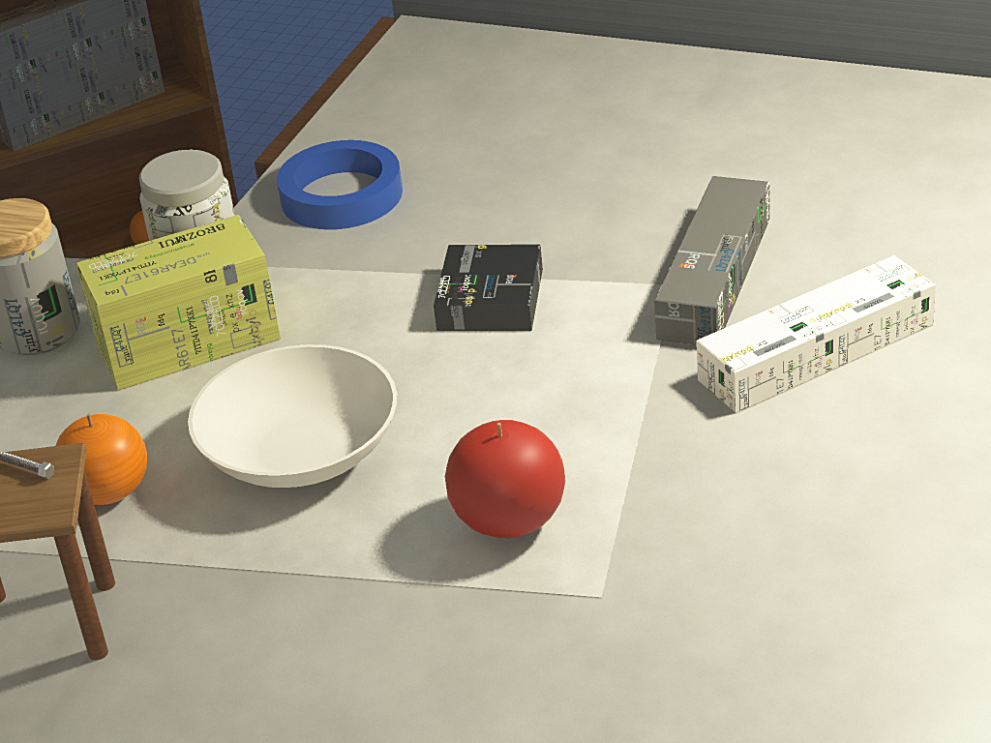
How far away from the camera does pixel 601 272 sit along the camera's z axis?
1616 millimetres

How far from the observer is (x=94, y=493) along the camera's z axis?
140.8 cm

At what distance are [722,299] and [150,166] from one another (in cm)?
46.0

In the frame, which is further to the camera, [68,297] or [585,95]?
[585,95]

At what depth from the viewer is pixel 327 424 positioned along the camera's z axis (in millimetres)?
1483

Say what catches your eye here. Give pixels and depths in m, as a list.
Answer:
- box (815, 333): 1.464 m

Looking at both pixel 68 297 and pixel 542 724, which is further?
pixel 68 297

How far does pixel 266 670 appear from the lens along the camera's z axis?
129.4 centimetres

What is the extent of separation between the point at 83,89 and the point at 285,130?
0.325 metres

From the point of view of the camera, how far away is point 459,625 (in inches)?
51.63

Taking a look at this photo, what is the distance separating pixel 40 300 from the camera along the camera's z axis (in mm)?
1560

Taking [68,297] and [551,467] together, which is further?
[68,297]

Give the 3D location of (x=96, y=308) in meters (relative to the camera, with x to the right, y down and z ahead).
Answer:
(-0.295, -0.047, 1.505)

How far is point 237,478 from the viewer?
140.9cm

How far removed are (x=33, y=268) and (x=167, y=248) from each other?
0.336 ft

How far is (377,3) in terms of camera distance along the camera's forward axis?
4.044 meters

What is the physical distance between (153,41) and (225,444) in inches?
72.05

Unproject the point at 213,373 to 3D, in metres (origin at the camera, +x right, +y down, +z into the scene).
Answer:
(-0.215, 0.002, 1.552)
